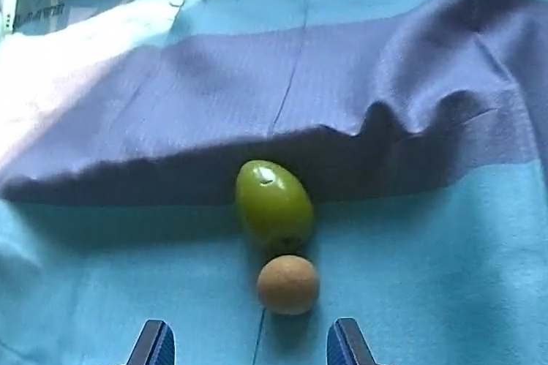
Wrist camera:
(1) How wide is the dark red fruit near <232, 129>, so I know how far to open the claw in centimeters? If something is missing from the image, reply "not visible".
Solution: not visible
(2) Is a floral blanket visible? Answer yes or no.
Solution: no
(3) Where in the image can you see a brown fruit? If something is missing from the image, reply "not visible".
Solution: <287, 285>
